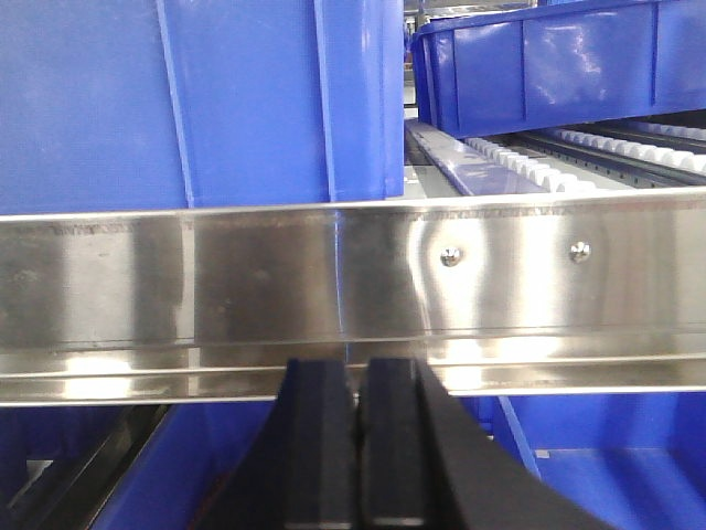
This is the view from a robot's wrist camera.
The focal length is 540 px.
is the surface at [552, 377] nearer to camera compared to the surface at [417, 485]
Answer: no
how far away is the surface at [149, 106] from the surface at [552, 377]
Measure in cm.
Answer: 22.7
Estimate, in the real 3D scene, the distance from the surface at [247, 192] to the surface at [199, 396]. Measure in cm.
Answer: 10.8
